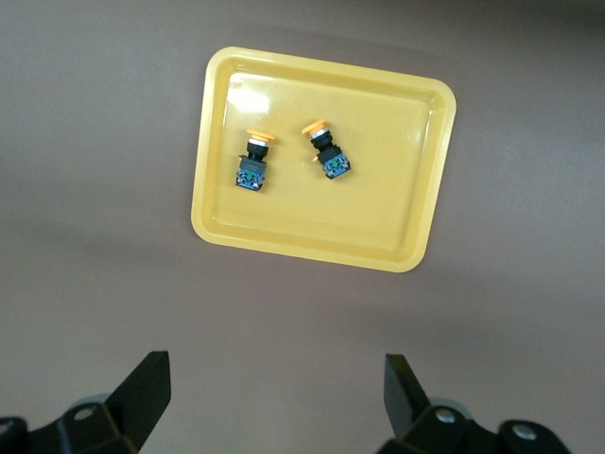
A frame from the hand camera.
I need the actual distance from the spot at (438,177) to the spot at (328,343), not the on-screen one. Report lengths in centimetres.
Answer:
29.9 cm.
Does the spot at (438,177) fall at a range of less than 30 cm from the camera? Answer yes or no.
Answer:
No.
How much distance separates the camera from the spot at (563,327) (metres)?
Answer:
0.558 m.
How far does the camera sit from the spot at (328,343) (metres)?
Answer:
0.572 m.
